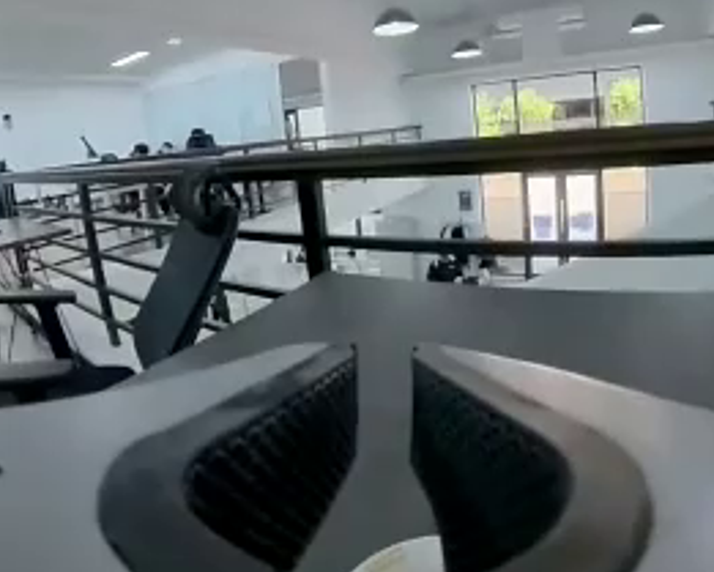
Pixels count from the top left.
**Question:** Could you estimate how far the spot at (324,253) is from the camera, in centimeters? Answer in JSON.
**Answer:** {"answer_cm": 111.1}

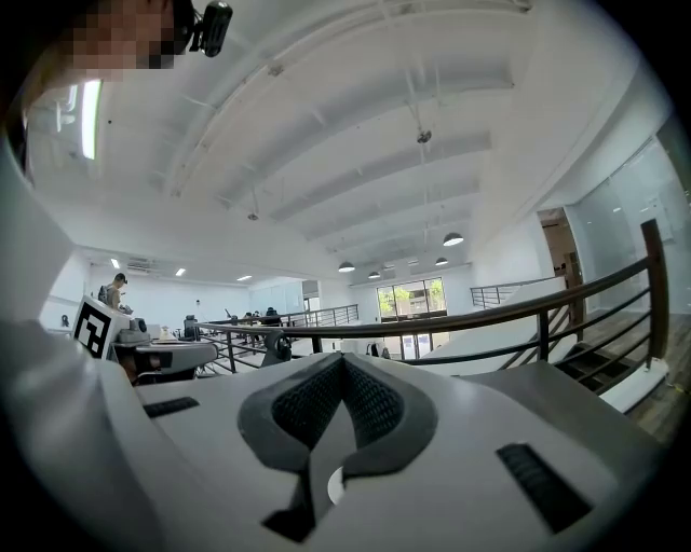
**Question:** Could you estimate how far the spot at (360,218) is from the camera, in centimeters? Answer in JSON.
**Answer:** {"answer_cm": 497.8}

